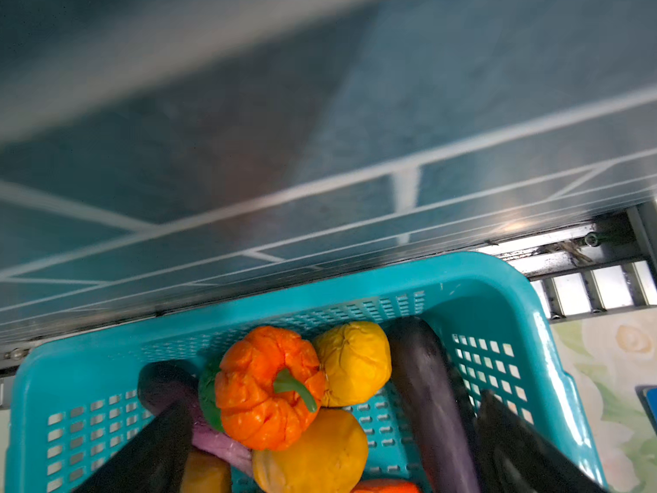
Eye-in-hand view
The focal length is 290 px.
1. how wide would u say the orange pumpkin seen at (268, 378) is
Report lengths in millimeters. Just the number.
64
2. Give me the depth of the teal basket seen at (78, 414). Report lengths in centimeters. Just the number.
23.5
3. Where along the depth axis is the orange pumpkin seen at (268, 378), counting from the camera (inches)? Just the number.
6.9
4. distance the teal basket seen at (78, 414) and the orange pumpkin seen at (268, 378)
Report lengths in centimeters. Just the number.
18.4
